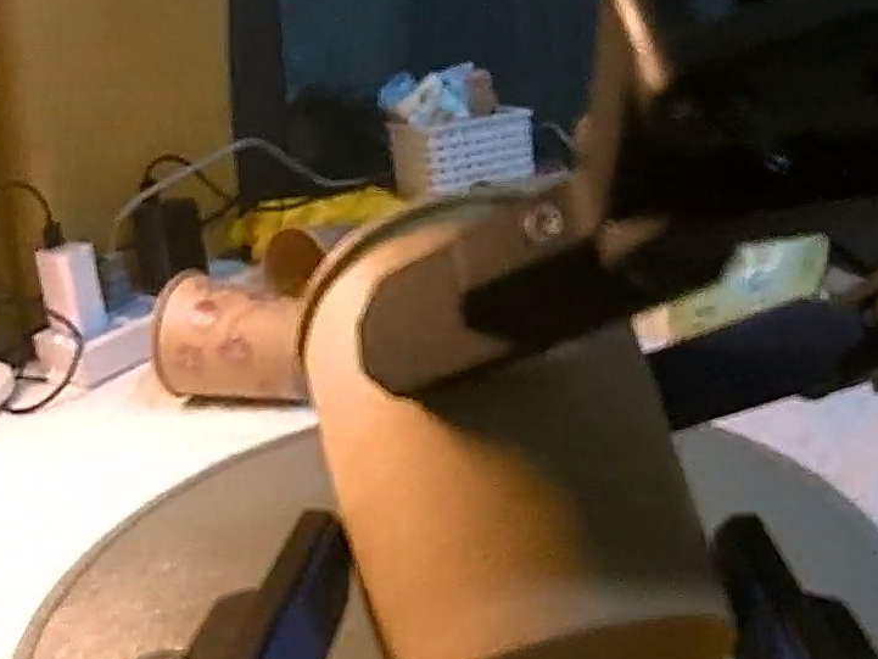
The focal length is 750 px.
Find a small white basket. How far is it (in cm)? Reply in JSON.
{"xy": [445, 157], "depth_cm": 58.0}
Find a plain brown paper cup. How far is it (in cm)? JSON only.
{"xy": [540, 586], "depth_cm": 9.0}
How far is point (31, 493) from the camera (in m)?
0.305
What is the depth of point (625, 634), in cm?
8.9
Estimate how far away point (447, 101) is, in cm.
59.7
